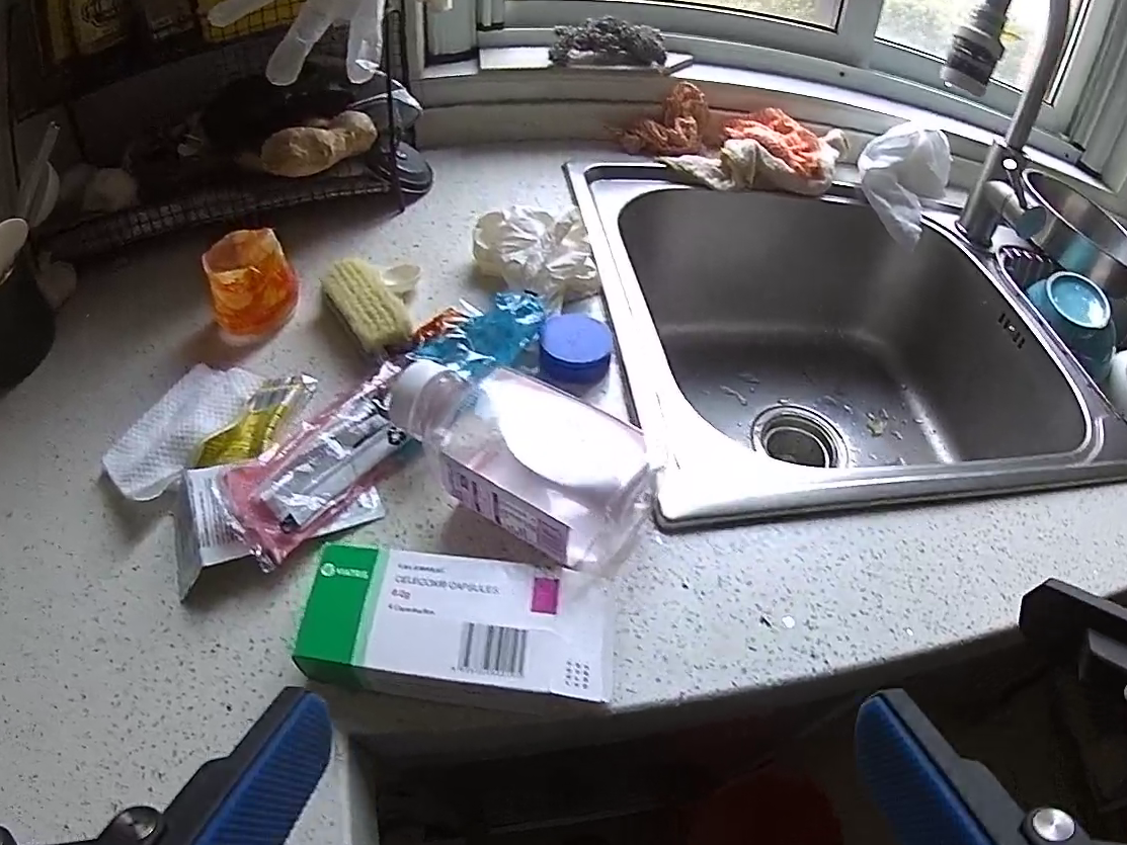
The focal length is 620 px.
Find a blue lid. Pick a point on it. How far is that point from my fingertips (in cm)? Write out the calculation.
Where the fingertips would meet: at (586, 668), depth ≈ 13.1 cm
Blue lid: at (577, 347), depth ≈ 34.1 cm
Forward = object depth - fingertip depth = 34.1 - 13.1 = 21.0 cm
Right of the fingertips ≈ -0.5 cm
Down from the fingertips ≈ -12.5 cm
Straight-line distance = √(forward² + right² + down²) = √(21.0² + (-0.5)² + (-12.5)²) = 24.4 cm
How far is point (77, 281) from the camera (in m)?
0.404
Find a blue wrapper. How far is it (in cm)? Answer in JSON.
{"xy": [489, 332], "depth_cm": 34.1}
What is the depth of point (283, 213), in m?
0.456
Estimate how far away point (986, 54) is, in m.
0.289
